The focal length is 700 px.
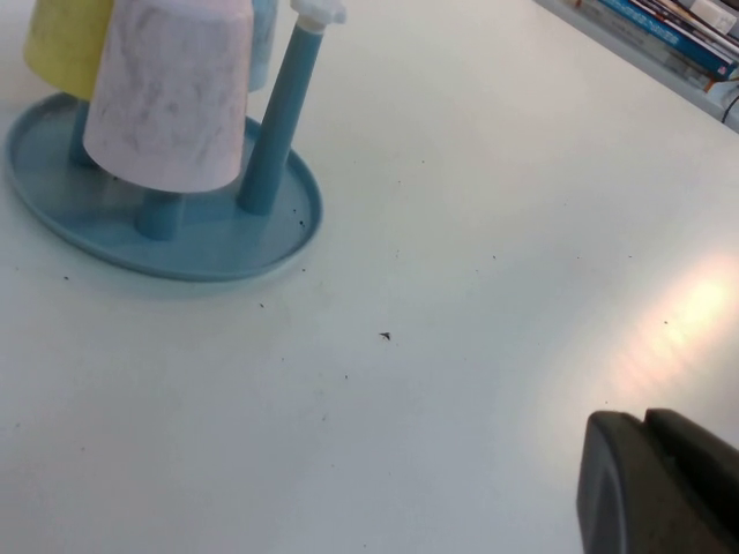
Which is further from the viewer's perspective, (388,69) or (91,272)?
(388,69)

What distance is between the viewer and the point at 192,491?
12.01 inches

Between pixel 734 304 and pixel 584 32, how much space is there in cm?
62.7

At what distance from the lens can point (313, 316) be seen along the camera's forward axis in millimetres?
411

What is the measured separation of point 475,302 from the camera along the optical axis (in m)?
0.48

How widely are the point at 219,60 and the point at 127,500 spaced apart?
0.646 ft

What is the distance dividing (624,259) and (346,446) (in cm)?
35.7

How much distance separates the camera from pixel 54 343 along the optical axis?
33.6 centimetres

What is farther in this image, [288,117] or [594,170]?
[594,170]

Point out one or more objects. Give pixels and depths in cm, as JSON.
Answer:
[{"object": "pinkish-white cup", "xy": [174, 92], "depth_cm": 32.2}, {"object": "bare peg", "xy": [281, 122], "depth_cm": 42.2}, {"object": "table", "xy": [462, 231], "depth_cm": 54.0}]

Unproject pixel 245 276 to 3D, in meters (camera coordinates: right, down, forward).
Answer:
(-0.070, -0.006, 0.410)

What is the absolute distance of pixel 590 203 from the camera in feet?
2.16

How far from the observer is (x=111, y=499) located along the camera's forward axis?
0.951 feet

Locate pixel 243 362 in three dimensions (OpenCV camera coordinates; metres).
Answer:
(-0.064, 0.040, 0.367)

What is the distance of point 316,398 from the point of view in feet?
1.20

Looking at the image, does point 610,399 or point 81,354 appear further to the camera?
point 610,399

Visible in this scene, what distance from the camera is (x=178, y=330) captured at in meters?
0.37

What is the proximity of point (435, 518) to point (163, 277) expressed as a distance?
0.641ft
